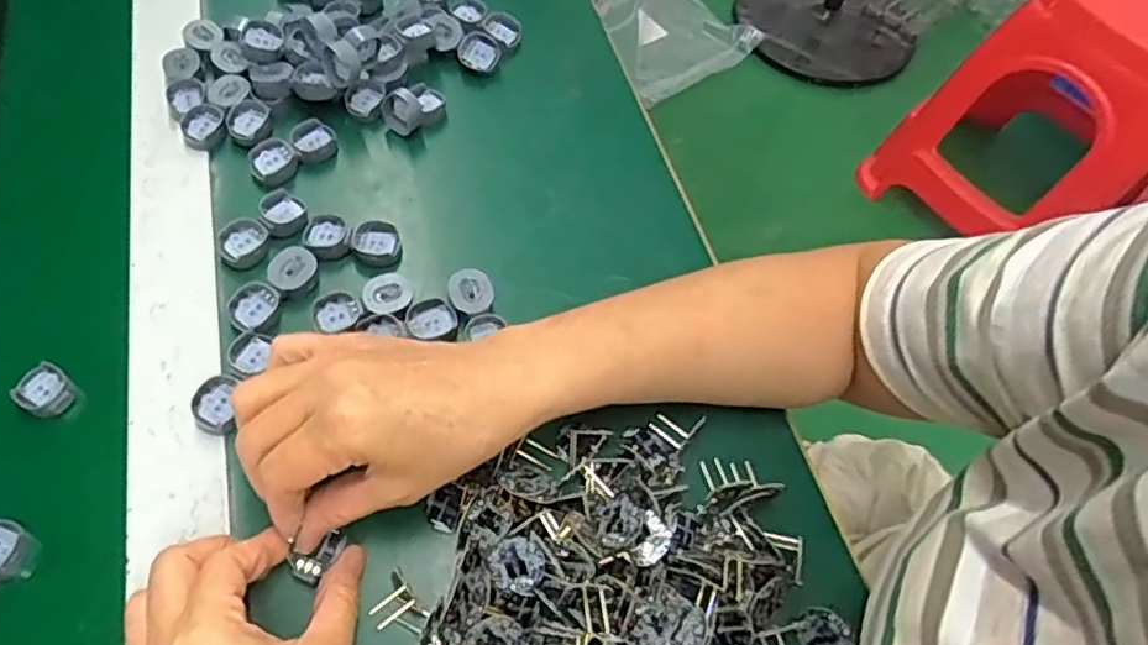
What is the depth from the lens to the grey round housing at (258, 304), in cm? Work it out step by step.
Edge pixels: (227, 307), (281, 307)
Physical size across the line of sight ~ 3.0 cm
Apparent size = 281 - 227 = 54 px
Focal length ~ 730 px
Depth = focal length * physical size / apparent size = 730 * 3.0 / 54 = 40.6 cm
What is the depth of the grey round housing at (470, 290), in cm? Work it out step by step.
Edge pixels: (470, 268), (470, 316)
Physical size across the line of sight ~ 2.8 cm
Apparent size = 316 - 268 = 48 px
Depth = focal length * physical size / apparent size = 730 * 2.8 / 48 = 42.6 cm
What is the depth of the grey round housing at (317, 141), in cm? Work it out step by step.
Edge pixels: (291, 141), (337, 141)
Physical size across the line of sight ~ 3.0 cm
Apparent size = 337 - 291 = 46 px
Depth = focal length * physical size / apparent size = 730 * 3.0 / 46 = 47.6 cm
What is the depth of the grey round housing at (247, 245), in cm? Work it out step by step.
Edge pixels: (217, 241), (270, 241)
Physical size across the line of sight ~ 3.1 cm
Apparent size = 270 - 217 = 53 px
Depth = focal length * physical size / apparent size = 730 * 3.1 / 53 = 42.7 cm
